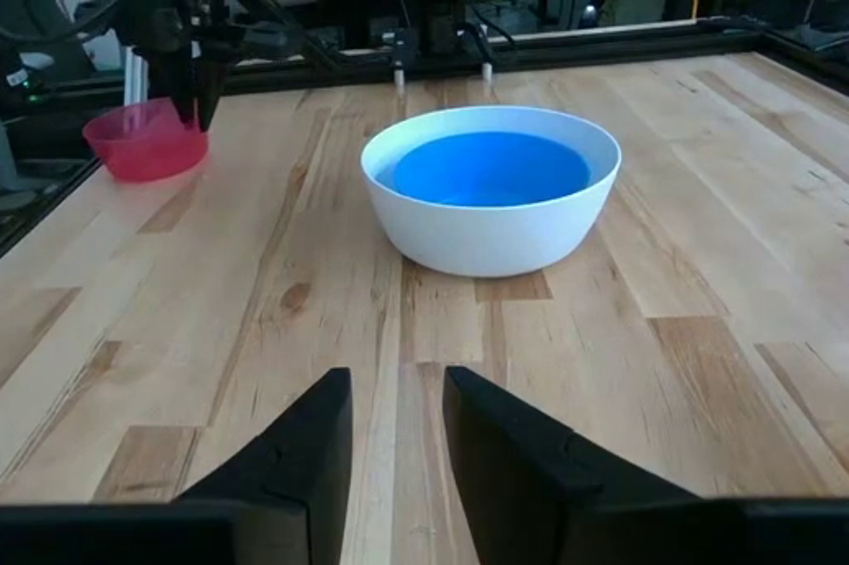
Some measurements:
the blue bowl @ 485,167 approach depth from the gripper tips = 299 millimetres
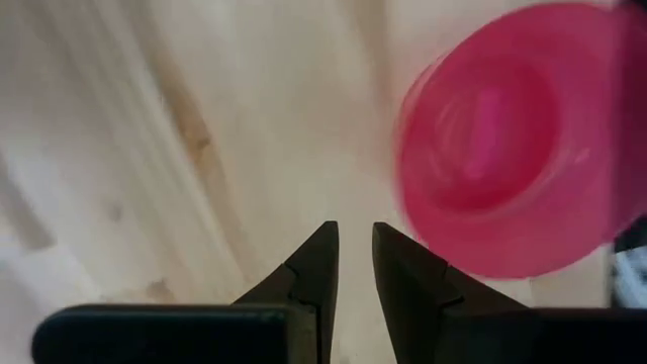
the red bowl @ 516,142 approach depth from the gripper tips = 83 millimetres
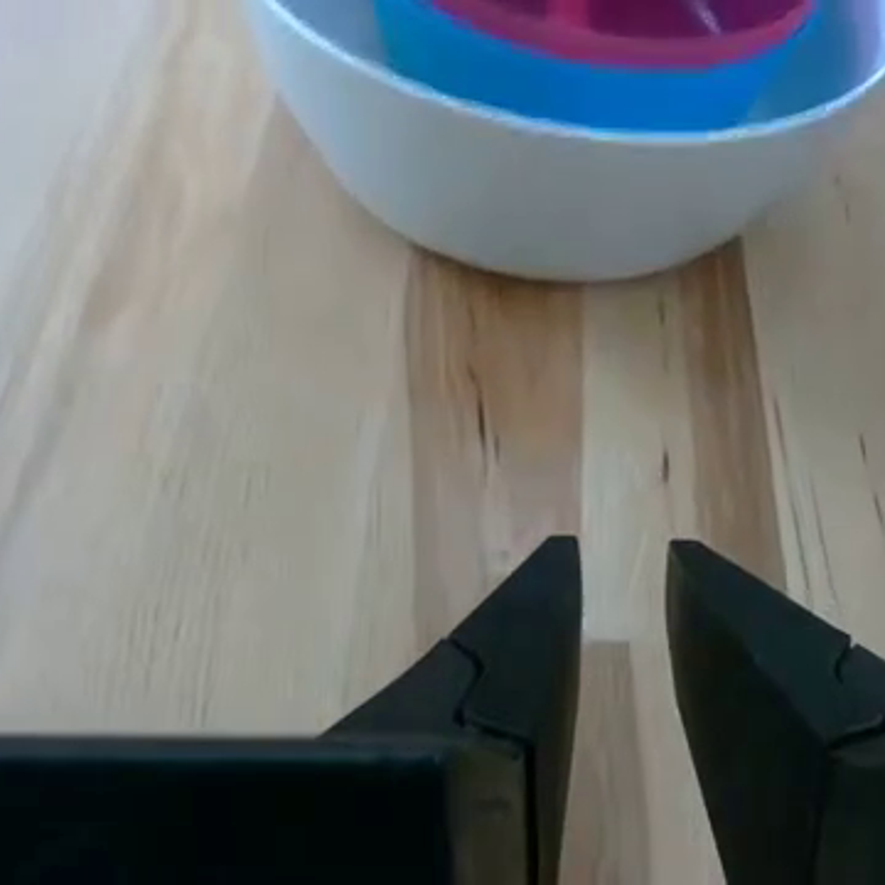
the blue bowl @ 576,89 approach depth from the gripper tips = 81 millimetres
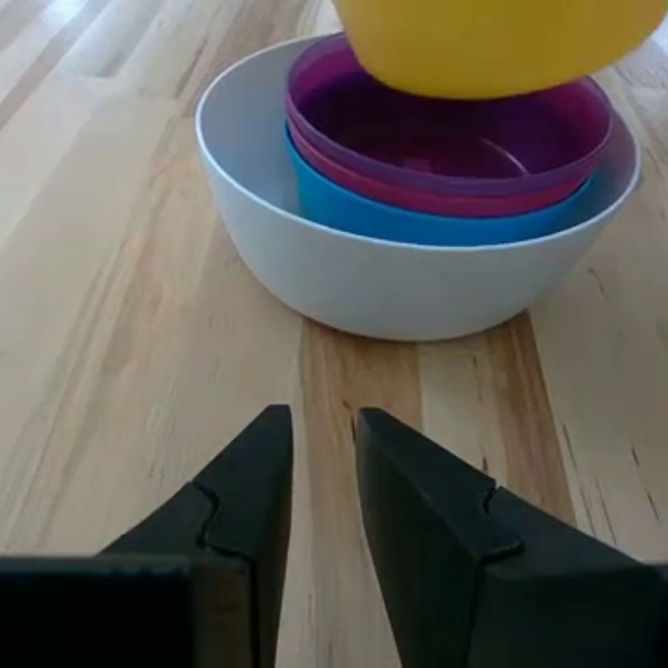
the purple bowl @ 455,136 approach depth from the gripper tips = 192 millimetres
